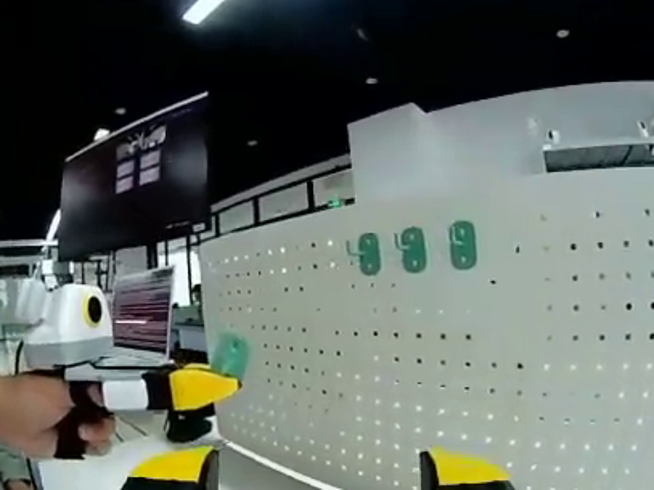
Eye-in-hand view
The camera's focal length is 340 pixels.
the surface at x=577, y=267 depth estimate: 9 in
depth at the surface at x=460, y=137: 107 in
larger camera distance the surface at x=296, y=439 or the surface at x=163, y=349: the surface at x=163, y=349
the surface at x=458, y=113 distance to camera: 107 in
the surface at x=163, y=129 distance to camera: 30 in
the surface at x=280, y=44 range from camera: 90 in
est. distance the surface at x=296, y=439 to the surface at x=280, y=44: 104 in
